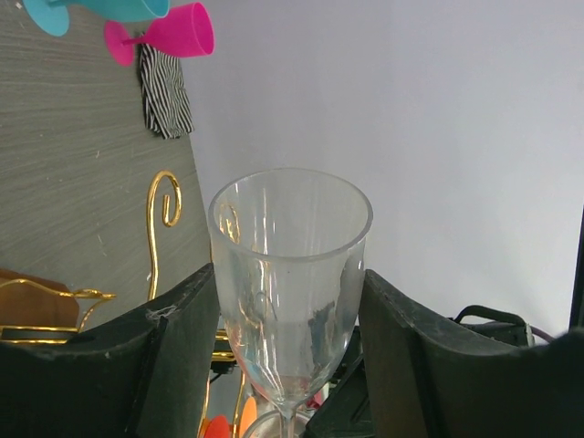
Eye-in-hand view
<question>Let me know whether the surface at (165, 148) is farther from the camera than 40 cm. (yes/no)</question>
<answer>yes</answer>
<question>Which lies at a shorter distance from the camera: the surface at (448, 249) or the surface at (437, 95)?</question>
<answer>the surface at (437, 95)</answer>
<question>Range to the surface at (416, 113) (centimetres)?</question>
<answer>about 83.2 cm</answer>
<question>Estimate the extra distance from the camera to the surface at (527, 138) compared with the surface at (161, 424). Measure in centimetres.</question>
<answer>about 73.4 cm</answer>
